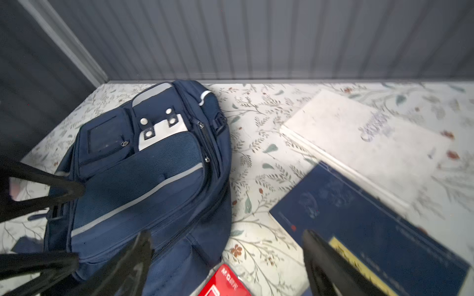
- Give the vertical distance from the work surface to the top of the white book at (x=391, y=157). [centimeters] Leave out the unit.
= 1.8
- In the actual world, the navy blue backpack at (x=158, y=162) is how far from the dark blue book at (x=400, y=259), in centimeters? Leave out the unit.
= 37.2
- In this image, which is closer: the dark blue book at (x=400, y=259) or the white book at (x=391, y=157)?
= dark blue book
